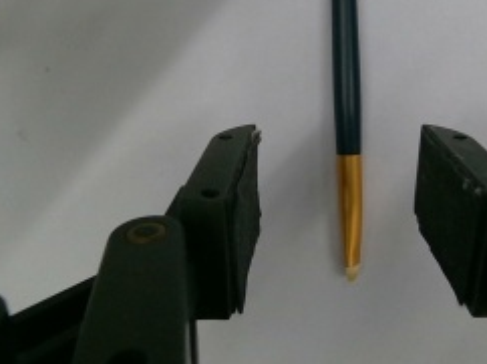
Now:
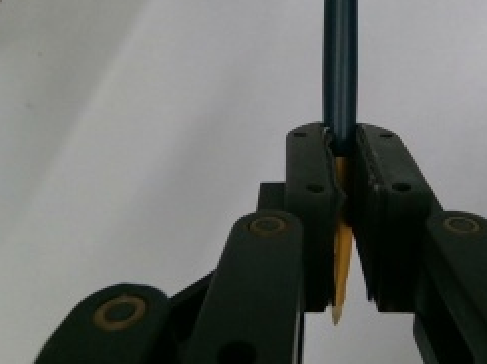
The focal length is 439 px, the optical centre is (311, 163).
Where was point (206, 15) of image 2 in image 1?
[283, 53]
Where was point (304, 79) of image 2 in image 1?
[398, 157]
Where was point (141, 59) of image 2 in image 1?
[186, 98]
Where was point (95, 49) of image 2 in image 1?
[125, 75]
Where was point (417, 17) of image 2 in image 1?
out of view
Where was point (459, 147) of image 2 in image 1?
out of view
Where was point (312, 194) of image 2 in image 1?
on the gripper
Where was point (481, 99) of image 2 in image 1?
out of view
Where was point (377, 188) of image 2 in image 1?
on the gripper
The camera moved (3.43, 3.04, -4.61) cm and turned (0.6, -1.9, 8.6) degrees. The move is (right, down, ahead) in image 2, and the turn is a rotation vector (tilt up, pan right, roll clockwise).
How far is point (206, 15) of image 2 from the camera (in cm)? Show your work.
In image 1: (283, 53)
Lens distortion: small
With the camera's turn undone = (283, 53) rotated by (-0.6, 1.9, -8.6) degrees = (282, 62)
Parallax in x = 282 - 206 = 76 px
Pixels from centre = 282 - 311 = -29 px
Depth = (focal length × move right - pixels from centre × move ahead) / parallax = (439 × 3.43 - (-29) × (-4.61)) / 76 = (1505.77 - 133.69) / 76 = 1372.08 / 76 = 18.1 cm
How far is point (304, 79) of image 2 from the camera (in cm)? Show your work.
In image 1: (398, 157)
Lens distortion: small
With the camera's turn undone = (398, 157) rotated by (-0.6, 1.9, -8.6) degrees = (412, 147)
Parallax in x = 412 - 304 = 108 px
Pixels from centre = 412 - 311 = 101 px
Depth = (focal length × move right - pixels from centre × move ahead) / parallax = (439 × 3.43 - 101 × (-4.61)) / 108 = (1505.77 - (-465.61)) / 108 = 1971.38 / 108 = 18.3 cm
